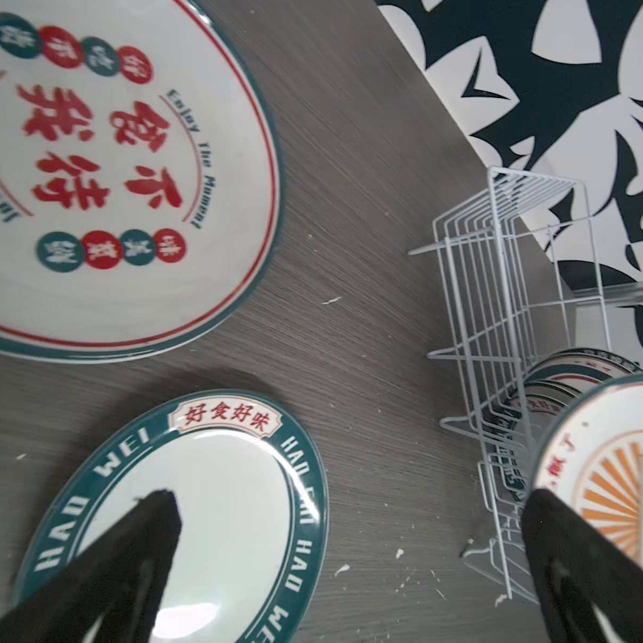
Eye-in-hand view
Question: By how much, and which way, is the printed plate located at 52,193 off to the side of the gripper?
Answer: left 13.7 cm

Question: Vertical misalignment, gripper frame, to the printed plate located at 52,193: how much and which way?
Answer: up 5.8 cm

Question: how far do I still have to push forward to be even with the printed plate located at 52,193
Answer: about 11.1 cm

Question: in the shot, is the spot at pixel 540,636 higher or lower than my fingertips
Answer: lower

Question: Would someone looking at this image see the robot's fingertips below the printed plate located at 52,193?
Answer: yes

